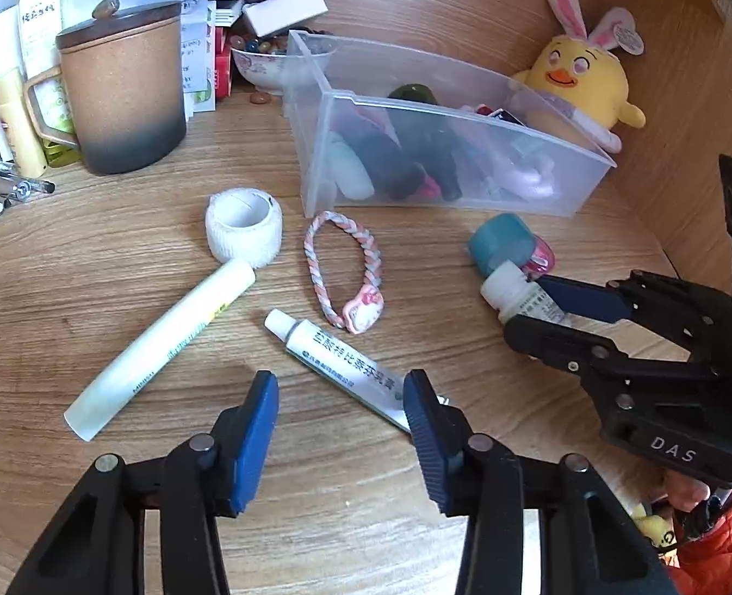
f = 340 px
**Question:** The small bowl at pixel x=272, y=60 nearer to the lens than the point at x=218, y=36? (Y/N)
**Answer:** N.

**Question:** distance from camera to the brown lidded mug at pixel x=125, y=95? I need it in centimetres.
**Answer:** The depth is 13.4 cm.

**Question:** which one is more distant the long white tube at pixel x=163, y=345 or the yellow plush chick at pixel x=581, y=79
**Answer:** Probably the yellow plush chick.

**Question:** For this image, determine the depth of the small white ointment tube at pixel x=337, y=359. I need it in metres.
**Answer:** 0.128 m from the camera.

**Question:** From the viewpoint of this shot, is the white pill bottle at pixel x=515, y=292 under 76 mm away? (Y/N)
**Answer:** N.

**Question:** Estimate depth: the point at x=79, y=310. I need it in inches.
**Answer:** Its depth is about 4.7 in.

